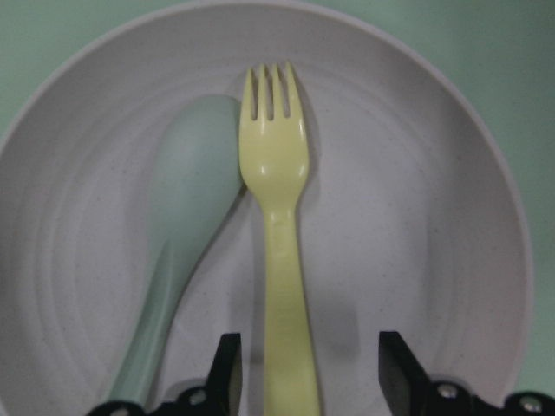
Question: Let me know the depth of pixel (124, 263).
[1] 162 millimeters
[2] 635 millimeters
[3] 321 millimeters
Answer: 1

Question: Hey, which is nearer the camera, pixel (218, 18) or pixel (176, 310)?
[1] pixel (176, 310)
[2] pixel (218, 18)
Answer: 2

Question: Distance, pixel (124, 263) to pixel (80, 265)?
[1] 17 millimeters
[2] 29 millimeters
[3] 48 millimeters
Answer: 1

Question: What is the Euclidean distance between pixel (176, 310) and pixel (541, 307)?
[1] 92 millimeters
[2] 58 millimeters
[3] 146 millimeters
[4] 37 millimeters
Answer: 3

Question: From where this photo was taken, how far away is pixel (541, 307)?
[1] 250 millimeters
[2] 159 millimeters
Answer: 2

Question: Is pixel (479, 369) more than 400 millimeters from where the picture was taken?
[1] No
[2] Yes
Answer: 1

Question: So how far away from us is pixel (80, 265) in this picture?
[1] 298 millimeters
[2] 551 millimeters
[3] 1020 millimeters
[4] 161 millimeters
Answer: 4

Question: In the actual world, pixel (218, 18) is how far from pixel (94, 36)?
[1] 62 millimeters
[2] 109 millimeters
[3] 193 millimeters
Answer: 1

